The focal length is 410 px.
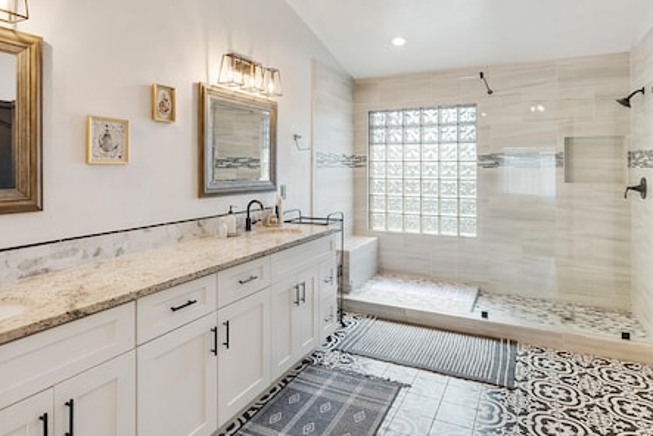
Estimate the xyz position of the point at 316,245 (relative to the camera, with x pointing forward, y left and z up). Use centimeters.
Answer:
(289, 7, -18)

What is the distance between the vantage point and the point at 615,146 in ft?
12.0

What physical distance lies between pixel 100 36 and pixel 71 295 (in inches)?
51.0

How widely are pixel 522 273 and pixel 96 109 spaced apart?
392cm

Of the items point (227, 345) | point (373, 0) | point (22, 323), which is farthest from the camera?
point (373, 0)

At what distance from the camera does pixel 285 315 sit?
255 centimetres

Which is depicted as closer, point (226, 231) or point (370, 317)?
point (226, 231)

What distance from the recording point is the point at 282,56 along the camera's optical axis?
11.1 ft

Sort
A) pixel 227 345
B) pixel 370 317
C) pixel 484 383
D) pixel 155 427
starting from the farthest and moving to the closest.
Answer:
pixel 370 317
pixel 484 383
pixel 227 345
pixel 155 427

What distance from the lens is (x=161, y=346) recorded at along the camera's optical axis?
1695mm

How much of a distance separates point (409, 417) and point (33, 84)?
2.45m

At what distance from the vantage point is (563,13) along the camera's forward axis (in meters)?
3.10

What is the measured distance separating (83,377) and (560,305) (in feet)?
12.8

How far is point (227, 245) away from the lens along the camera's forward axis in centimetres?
245

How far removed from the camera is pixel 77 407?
4.58 ft

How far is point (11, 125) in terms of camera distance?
5.49 ft

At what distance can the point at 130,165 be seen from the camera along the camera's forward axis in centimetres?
221

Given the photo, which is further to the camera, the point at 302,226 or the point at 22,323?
the point at 302,226

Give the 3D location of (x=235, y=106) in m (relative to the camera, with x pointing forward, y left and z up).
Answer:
(2.88, 0.66, 0.80)

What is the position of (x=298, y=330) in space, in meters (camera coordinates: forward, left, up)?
(2.70, 0.18, -0.72)

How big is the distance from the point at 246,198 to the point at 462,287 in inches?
97.4

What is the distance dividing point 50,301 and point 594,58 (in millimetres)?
4420

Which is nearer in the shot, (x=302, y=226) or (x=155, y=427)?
(x=155, y=427)
